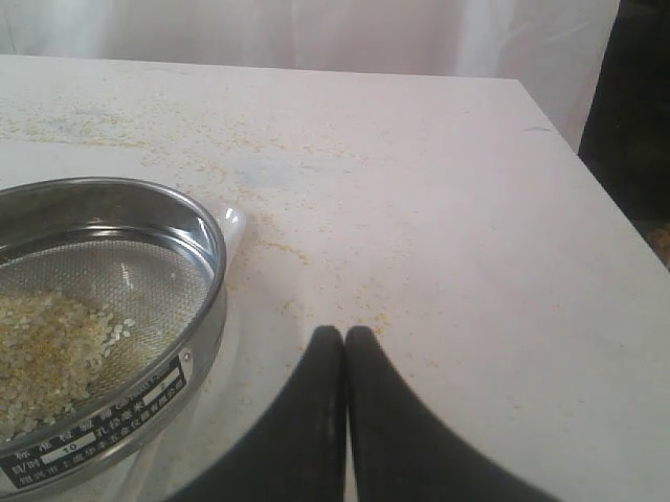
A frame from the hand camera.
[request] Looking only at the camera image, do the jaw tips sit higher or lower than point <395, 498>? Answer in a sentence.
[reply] The jaw tips are higher in the camera image.
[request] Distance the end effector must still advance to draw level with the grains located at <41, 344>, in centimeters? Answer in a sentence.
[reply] To be level with the grains located at <41, 344>, the gripper must still advance 15.8 centimeters.
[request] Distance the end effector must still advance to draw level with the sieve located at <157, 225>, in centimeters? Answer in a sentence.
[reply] To be level with the sieve located at <157, 225>, the gripper must still advance 24.8 centimeters.
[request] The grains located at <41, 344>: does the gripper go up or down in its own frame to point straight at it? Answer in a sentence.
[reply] In gripper coordinates, pointing straight at the grains located at <41, 344> requires the gripper to move down.
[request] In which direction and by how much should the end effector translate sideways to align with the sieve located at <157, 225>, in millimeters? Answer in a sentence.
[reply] The horizontal offset in the image from the tool tip to the sieve located at <157, 225> is 125 millimeters to the left.
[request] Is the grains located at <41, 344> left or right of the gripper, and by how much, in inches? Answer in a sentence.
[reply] The left-right offset of the grains located at <41, 344> with respect to the end effector is 6.6 inches to the left.
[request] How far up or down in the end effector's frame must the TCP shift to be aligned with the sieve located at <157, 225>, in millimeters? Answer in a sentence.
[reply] The up/down offset of the sieve located at <157, 225> from the tool axis, in the gripper's own frame, is 53 millimeters down.
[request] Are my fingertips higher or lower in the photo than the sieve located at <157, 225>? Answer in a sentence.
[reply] The fingertips are lower in the photo.
